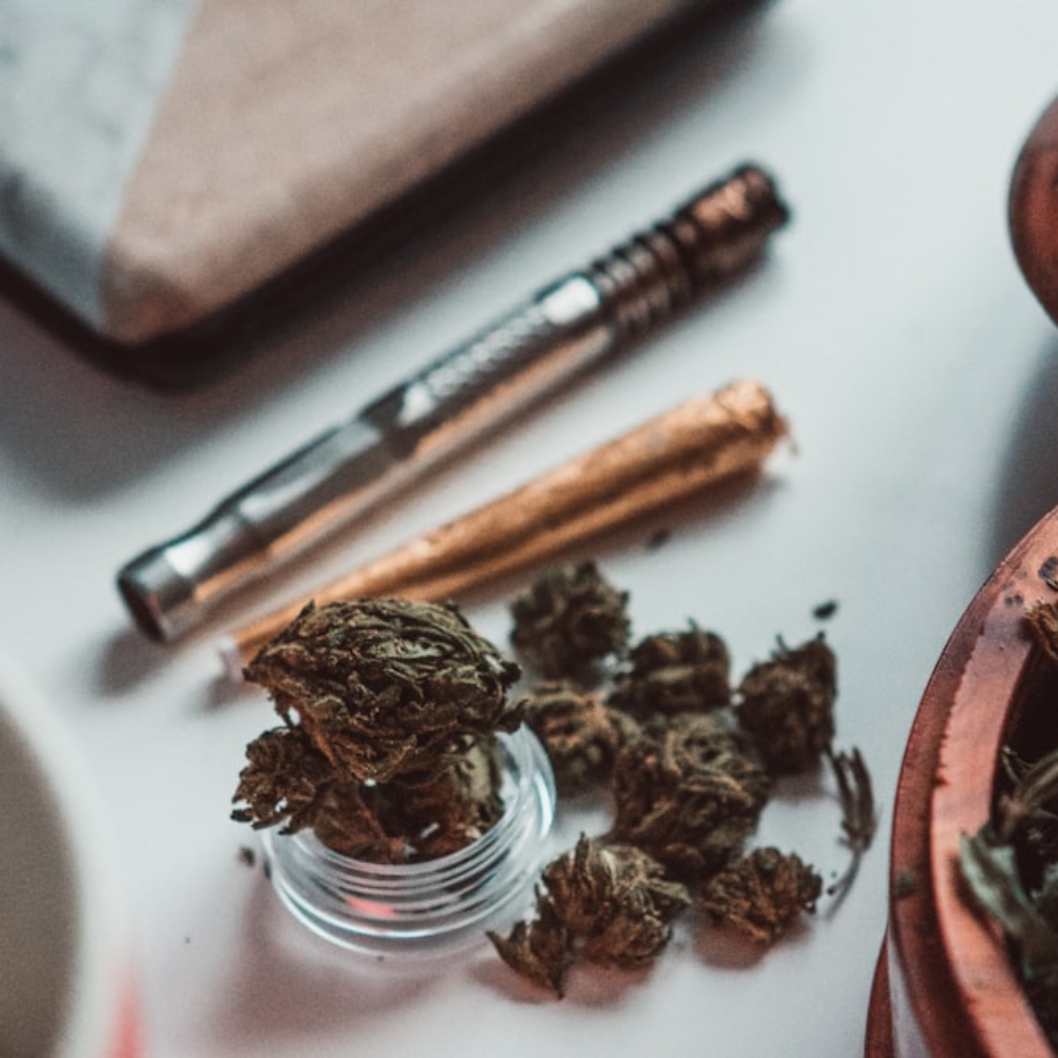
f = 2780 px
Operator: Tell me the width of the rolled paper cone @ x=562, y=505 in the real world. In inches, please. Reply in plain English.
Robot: From the image, the width of the rolled paper cone @ x=562, y=505 is estimated at 0.4 in.
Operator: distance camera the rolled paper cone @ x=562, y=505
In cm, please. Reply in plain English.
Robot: Relative to the camera, the rolled paper cone @ x=562, y=505 sits at a depth of 33.6 cm.
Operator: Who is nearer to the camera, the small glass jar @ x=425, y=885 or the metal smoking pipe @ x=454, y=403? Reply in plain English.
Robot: Comparing how far the small glass jar @ x=425, y=885 and the metal smoking pipe @ x=454, y=403 are from the camera, the nearer is the small glass jar.
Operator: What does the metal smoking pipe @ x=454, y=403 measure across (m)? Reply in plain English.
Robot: For the metal smoking pipe @ x=454, y=403, the width is 0.010 m.
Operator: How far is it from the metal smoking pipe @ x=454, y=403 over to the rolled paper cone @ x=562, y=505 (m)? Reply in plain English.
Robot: A string stretched from the metal smoking pipe @ x=454, y=403 to the rolled paper cone @ x=562, y=505 would measure 0.020 m.
